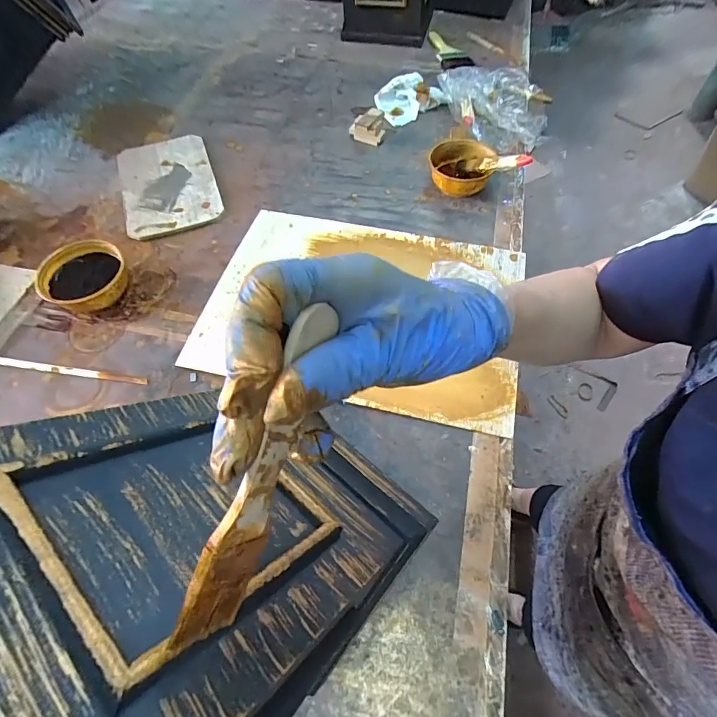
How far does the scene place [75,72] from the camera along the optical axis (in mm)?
940

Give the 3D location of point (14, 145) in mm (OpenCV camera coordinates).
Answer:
(-662, -412, 824)

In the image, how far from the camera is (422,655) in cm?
38.7

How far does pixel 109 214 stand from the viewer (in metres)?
0.71

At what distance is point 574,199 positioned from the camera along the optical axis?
1.63m

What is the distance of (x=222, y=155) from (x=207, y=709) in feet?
2.77

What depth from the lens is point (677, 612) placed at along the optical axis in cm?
25.0

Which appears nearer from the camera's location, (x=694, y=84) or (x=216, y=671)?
(x=216, y=671)

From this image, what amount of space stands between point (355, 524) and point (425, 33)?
1.10 metres

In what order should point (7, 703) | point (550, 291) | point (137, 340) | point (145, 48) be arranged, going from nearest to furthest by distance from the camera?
point (7, 703) → point (550, 291) → point (137, 340) → point (145, 48)

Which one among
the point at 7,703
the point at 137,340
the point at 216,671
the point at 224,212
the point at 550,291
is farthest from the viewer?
the point at 224,212

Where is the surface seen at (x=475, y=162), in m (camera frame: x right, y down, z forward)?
(0.198, -0.330, 0.687)

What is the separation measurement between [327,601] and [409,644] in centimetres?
23.0

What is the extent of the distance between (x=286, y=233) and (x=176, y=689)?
2.007 feet

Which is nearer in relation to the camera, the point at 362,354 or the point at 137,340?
the point at 362,354

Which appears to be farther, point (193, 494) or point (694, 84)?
point (694, 84)

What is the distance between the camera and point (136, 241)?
2.240 ft

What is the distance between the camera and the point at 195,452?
27.3 centimetres

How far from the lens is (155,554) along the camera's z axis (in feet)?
0.67

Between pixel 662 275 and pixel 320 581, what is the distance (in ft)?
0.88

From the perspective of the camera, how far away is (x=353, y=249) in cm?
66.8

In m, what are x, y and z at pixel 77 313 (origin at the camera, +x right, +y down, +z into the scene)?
(-0.403, -0.064, 0.611)

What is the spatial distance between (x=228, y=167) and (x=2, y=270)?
392mm
